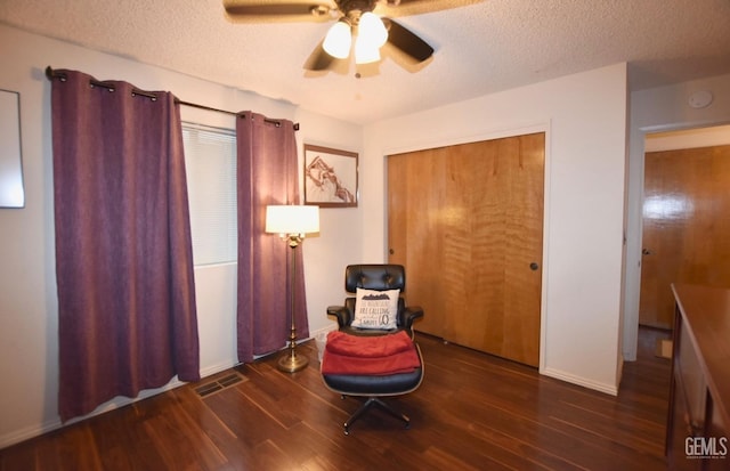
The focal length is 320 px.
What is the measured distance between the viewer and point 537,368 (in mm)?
2891

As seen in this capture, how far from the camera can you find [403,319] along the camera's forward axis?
2.80 meters

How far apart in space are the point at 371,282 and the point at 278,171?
4.47 ft

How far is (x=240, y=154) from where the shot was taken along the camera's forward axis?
9.26 ft

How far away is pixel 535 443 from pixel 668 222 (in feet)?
11.2

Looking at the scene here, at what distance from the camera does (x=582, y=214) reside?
260cm

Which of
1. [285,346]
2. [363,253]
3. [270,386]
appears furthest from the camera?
[363,253]

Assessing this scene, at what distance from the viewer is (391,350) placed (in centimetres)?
220

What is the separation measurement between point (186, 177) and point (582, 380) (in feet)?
11.8

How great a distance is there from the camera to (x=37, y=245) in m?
2.02

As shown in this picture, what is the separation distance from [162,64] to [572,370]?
4007 millimetres

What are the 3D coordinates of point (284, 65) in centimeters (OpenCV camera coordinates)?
(-60, -126, 240)

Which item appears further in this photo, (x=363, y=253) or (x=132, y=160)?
(x=363, y=253)

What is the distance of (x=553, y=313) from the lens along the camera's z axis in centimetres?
277

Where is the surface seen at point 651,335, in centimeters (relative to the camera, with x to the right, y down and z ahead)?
(330, 115, 373)

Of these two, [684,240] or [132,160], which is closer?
[132,160]

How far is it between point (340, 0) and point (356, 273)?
7.21 feet

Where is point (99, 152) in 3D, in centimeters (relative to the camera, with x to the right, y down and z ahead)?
(-175, -55, 214)

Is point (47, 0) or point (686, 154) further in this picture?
point (686, 154)

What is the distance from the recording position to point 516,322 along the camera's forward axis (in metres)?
3.01

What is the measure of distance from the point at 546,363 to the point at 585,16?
256 centimetres

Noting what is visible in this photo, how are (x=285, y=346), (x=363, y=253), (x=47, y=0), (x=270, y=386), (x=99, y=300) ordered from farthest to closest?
(x=363, y=253)
(x=285, y=346)
(x=270, y=386)
(x=99, y=300)
(x=47, y=0)

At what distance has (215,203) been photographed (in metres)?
2.85
